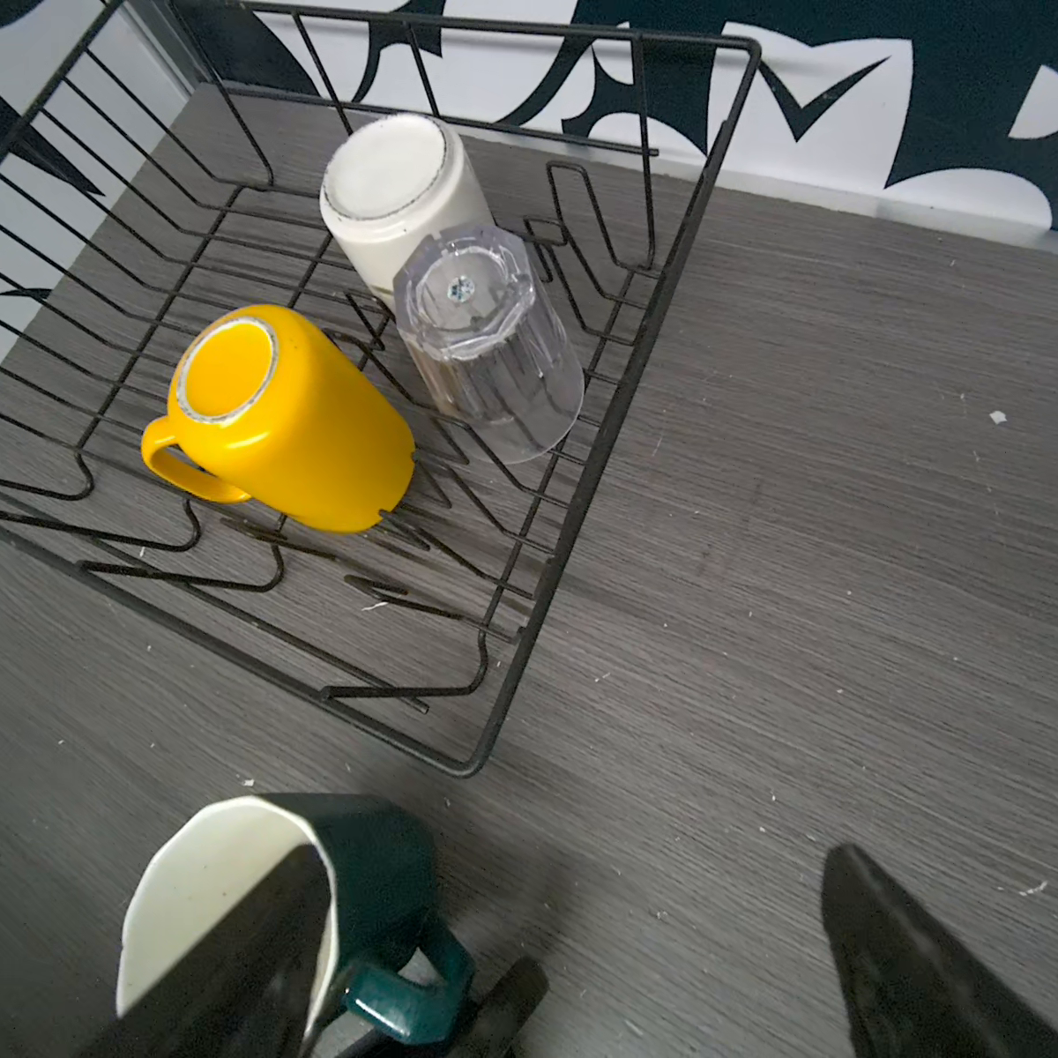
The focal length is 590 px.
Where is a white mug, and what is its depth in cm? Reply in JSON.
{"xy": [400, 189], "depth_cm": 29.4}
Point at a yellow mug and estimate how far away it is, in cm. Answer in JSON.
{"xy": [289, 428], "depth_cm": 25.5}
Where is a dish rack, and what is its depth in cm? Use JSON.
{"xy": [206, 240], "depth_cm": 47.4}
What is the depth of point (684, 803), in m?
0.287
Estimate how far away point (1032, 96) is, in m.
0.325
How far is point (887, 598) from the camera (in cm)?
30.0
